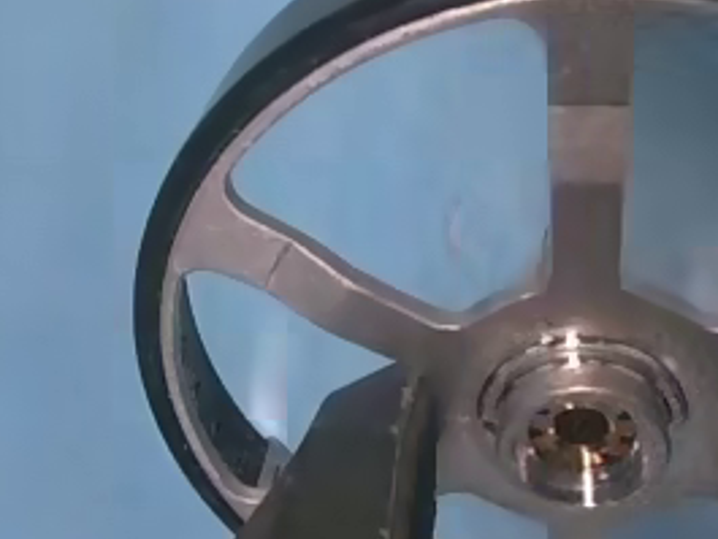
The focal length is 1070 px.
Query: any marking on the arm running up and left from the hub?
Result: Yes, there's a thin dark line running across it.
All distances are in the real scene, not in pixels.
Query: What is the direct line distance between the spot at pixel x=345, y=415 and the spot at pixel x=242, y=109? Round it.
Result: 1 inch
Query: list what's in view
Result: A grey metal spoked part with a black rim, a dark gripper finger at the bottom edge, and a plain blue background.
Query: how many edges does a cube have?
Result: 12 edges
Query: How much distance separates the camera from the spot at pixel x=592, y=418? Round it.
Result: 4 inches
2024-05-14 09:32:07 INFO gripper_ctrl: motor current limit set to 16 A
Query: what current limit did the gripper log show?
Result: The motor current limit was set to 16 A.
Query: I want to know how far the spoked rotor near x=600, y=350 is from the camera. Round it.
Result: 4 inches
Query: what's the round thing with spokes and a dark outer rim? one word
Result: Wheel
